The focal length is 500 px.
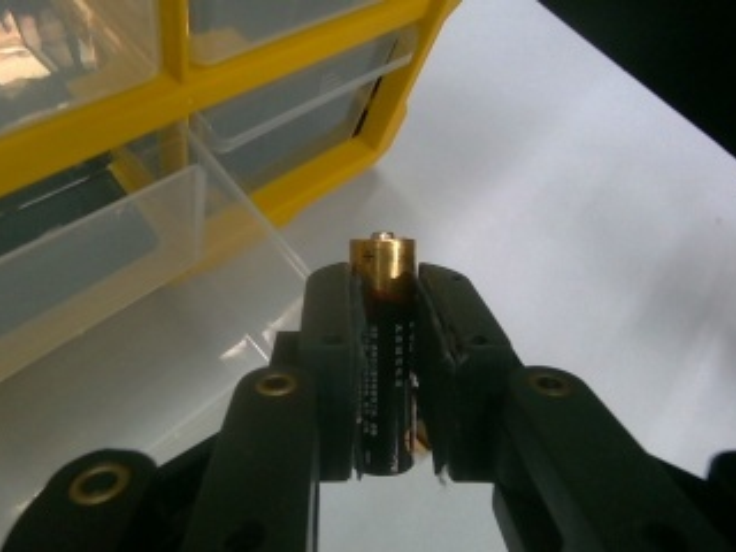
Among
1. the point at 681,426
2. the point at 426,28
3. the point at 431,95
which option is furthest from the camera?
the point at 431,95

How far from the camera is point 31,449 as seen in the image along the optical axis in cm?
19.5

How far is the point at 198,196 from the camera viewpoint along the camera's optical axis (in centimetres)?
17.1

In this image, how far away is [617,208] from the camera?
0.372 m

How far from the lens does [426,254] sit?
0.993ft

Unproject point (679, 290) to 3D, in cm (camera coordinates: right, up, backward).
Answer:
(21.1, -1.0, -35.2)

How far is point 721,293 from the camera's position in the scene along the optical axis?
1.192ft

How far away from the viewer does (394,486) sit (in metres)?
0.235

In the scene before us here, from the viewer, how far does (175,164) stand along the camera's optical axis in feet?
0.604

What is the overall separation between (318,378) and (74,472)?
32 mm

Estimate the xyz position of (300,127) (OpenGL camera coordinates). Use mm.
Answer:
(-33, 71, -237)

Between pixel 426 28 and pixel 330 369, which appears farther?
pixel 426 28

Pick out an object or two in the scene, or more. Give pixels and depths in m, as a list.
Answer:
- black-and-copper battery (380,334): 0.093 m

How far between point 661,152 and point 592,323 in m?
0.190

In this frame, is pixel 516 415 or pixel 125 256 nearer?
pixel 516 415

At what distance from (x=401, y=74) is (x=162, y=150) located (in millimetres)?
126

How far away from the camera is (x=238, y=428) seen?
59 mm

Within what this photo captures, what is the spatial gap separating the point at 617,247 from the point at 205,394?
0.940ft
